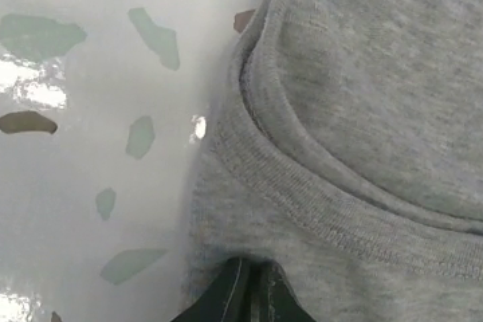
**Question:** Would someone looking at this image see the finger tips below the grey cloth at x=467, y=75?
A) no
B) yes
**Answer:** B

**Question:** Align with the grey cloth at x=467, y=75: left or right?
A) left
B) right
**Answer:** B

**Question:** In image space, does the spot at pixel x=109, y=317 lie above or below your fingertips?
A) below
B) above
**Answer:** A

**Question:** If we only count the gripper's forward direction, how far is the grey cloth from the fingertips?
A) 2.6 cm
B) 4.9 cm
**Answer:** B

